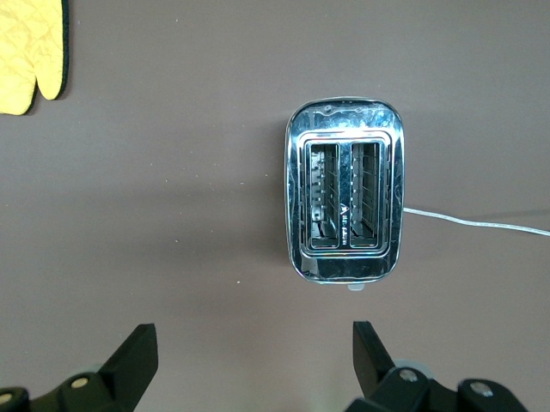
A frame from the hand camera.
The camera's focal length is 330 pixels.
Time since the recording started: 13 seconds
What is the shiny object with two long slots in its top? It is a toaster.
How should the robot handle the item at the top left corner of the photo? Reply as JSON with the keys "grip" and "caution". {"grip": "pinch a fold of the fabric between the fingers", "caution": "it is soft and may fold or slip, so lift it slowly"}
Depth of the toaster at (344, 191) from the viewer, in centimetres? Leave out the unit. 44.3
please estimate depth for the spot at (207, 134)
[centimetres] Leave out the unit. 60.2
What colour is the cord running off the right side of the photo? The cord is white.
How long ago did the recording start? The recording started 13 seconds ago.
